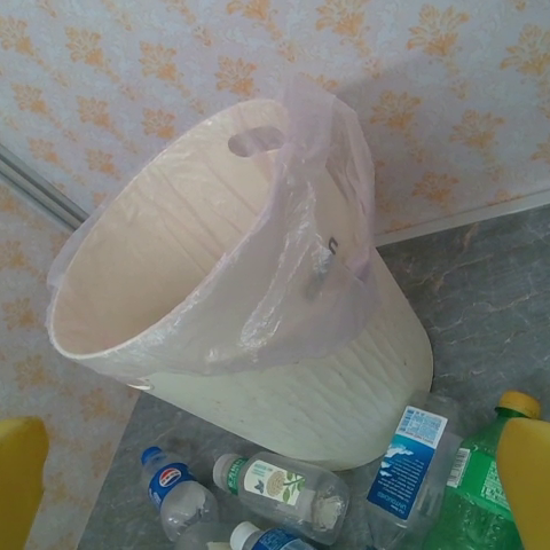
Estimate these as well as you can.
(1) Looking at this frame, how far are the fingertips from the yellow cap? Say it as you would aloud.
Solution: Three hundred forty millimetres.
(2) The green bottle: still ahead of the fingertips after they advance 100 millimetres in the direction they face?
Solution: Yes.
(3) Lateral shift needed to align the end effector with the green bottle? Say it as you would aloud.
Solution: One hundred forty-eight millimetres right.
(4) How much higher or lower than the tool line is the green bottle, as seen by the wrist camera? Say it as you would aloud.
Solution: Two hundred thirty-one millimetres down.
